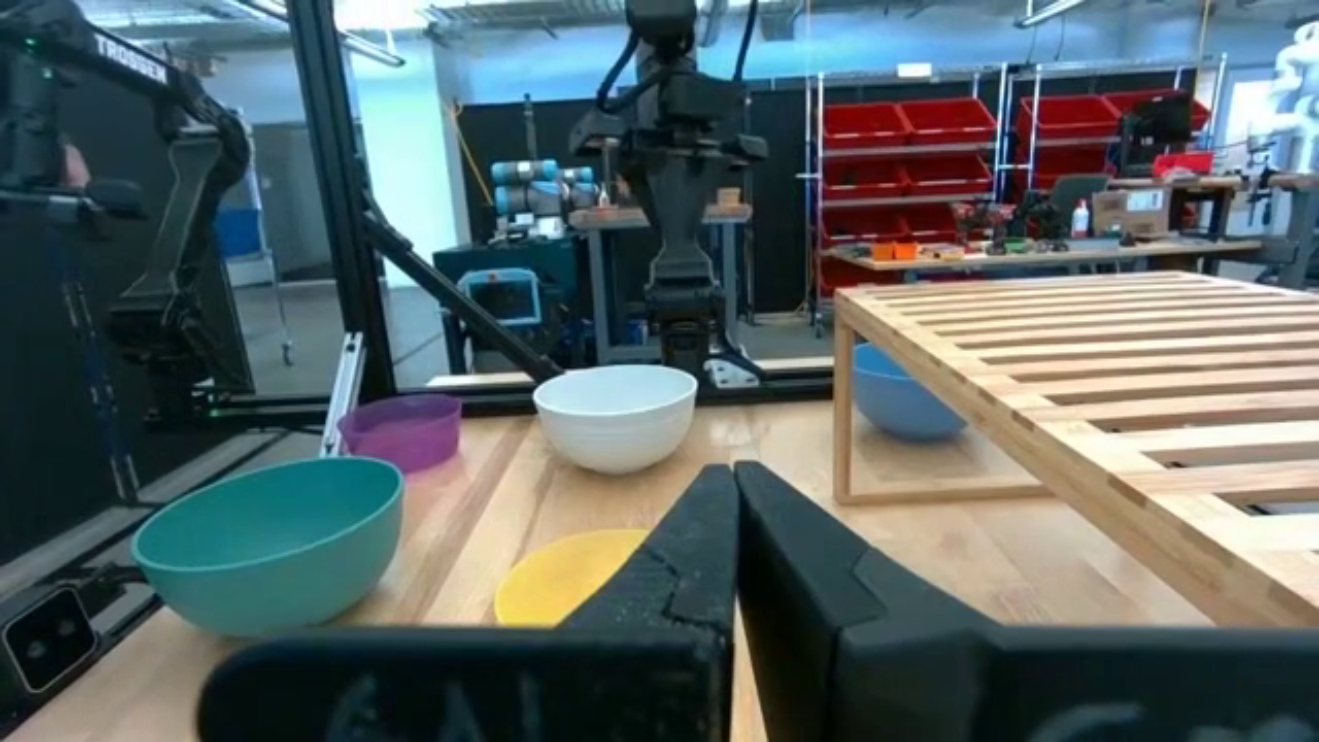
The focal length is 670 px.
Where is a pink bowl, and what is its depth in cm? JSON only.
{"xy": [400, 429], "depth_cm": 64.4}
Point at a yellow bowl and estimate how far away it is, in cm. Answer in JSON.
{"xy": [557, 578], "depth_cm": 39.3}
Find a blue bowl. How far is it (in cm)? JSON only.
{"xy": [277, 524], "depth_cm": 46.5}
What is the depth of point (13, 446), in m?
2.131
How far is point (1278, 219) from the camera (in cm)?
279.4
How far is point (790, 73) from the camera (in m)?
4.660
